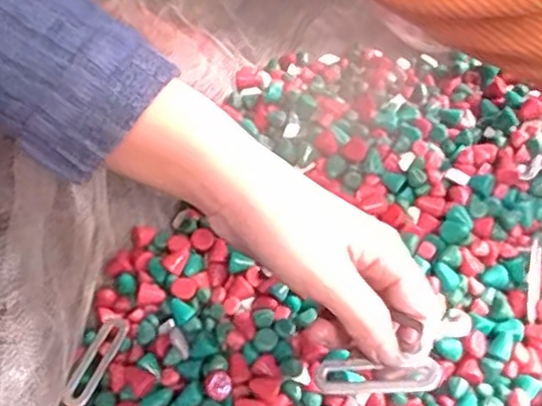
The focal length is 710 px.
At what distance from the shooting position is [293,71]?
52.4cm

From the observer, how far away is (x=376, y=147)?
18.20 inches

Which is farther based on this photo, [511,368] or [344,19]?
[344,19]

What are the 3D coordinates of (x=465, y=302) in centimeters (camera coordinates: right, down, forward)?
(11.5, 5.9, 42.8)

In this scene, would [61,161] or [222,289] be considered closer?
[61,161]

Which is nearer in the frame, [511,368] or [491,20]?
[491,20]

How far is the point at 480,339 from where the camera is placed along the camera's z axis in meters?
0.41

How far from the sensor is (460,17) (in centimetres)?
34.8

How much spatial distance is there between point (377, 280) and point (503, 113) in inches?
8.27

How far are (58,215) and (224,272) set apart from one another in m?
0.11

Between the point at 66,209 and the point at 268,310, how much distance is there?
128mm

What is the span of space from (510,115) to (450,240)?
0.341 ft

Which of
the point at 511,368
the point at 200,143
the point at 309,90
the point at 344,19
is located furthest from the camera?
the point at 344,19

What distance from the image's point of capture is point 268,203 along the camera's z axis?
1.035ft

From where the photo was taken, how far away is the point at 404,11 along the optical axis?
0.36 metres

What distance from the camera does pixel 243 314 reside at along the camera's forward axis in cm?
41.5

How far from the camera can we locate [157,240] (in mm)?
452

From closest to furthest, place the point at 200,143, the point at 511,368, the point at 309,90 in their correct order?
the point at 200,143
the point at 511,368
the point at 309,90

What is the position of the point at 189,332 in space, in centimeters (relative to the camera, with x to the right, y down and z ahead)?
(-4.8, 7.6, 41.8)

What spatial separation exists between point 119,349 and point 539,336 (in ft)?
0.81

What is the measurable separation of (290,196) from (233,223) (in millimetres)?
29

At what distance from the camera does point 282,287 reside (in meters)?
0.42

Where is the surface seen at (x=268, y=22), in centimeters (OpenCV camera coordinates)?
(-0.2, -13.7, 52.8)
